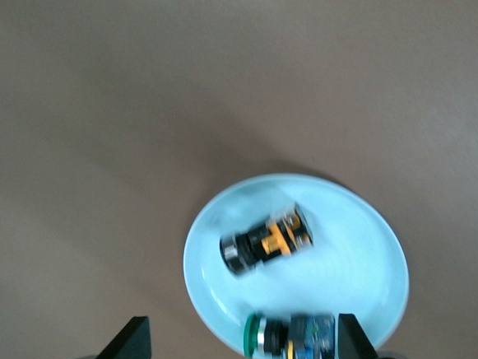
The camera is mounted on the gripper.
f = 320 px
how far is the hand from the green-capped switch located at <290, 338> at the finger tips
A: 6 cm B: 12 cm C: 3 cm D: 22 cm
B

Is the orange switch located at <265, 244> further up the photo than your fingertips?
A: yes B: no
A

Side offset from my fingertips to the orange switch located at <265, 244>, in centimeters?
Right 1 cm.

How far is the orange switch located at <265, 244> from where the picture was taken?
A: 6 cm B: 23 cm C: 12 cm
B

